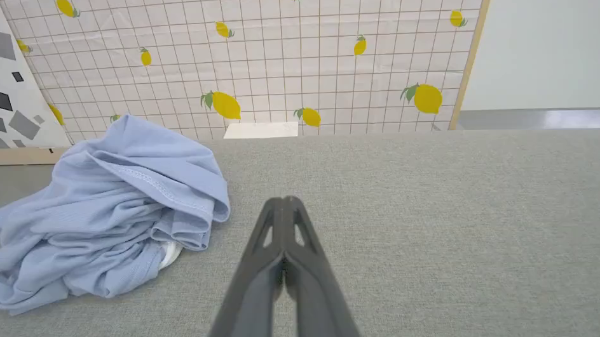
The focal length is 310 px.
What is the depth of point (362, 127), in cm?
96.0
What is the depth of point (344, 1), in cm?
75.4
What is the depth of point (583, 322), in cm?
19.8
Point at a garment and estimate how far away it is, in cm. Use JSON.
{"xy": [114, 215], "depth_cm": 23.1}
